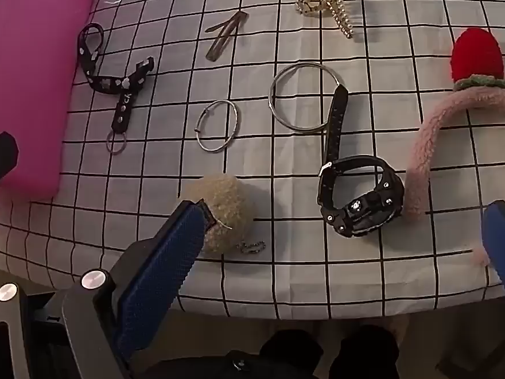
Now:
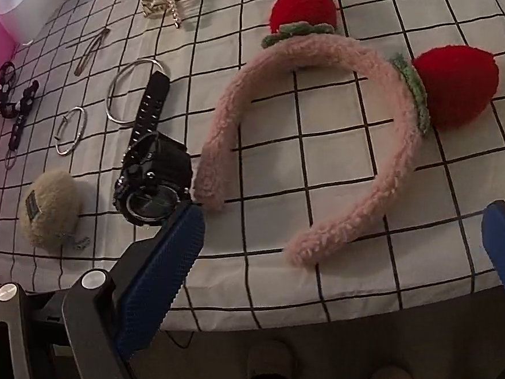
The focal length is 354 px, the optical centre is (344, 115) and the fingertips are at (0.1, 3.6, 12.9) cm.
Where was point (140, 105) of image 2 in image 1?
[330, 119]
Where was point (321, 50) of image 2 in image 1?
[501, 103]
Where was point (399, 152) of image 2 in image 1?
out of view
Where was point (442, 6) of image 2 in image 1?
out of view
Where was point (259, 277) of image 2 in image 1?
[445, 273]
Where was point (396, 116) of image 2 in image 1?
out of view
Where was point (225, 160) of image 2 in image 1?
[426, 182]
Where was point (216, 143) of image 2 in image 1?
[424, 169]
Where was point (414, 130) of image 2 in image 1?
out of view
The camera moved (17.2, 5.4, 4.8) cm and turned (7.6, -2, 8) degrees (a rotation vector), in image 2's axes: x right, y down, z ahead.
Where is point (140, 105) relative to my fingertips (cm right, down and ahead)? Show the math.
In image 1: (330, 119)
Lens distortion: too large to triangulate
Depth by eye ≈ 26.1 cm
Right of the camera ≈ -17.0 cm
Down from the camera ≈ -0.8 cm
Offset = (right, down, depth) - fingertips = (-17.0, -0.8, 26.1) - (0.1, 3.6, 12.9) = (-17.1, -4.4, 13.2) cm
Between the fingers? no
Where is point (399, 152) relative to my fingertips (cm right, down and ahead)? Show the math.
In image 1: out of view, so can't triangulate
Depth by eye ≈ 20.5 cm
Right of the camera = (x - centre x) * depth / focal length = (399 - 344) * 20.5 / 354 = 3.2 cm
Down from the camera = (y - centre y) * depth / focal length = (152 - 115) * 20.5 / 354 = 2.1 cm
Offset = (right, down, depth) - fingertips = (3.2, 2.1, 20.5) - (0.1, 3.6, 12.9) = (3.1, -1.5, 7.6) cm
Between the fingers? no
